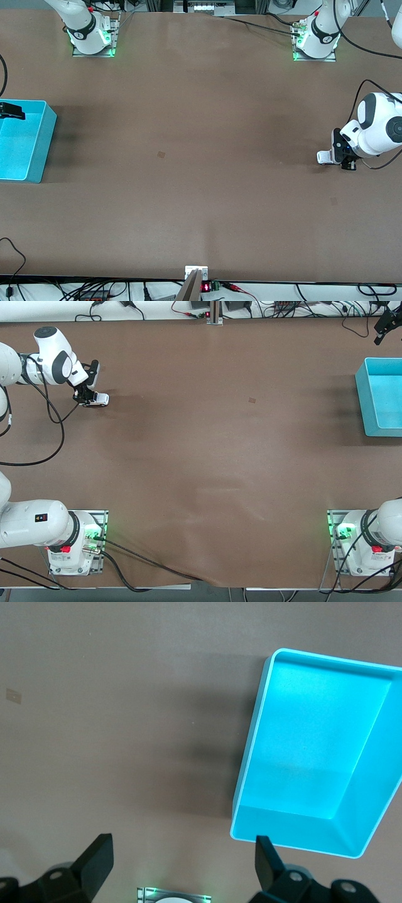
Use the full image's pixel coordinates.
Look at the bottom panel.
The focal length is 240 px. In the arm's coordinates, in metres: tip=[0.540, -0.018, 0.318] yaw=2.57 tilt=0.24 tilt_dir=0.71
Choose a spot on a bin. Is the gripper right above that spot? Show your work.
Bin: pixel (295, 824)
Going straight down, the gripper lands at: (206, 727)
Offset right in the picture ≈ 0.179 m
Offset up in the picture ≈ -0.190 m
Picture right, in the arm's axes = (cos(yaw), sin(yaw)) = (cos(2.57), sin(2.57)) = (-0.841, 0.541)
Picture up, in the arm's axes = (-sin(yaw), cos(yaw)) = (-0.541, -0.841)
Move = offset right · picture right + offset up · picture up = 0.179 · (-0.841, 0.541) + (-0.190) · (-0.541, -0.841) = (-0.048, 0.257) m
Goal = tip + move = (0.540, -0.018) + (-0.048, 0.257) = (0.492, 0.239) m
Distance to move = √((-0.048)² + 0.257²) = 0.261 m
Lined up (within 0.02 m)? 0.261 ≥ 0.02, so no
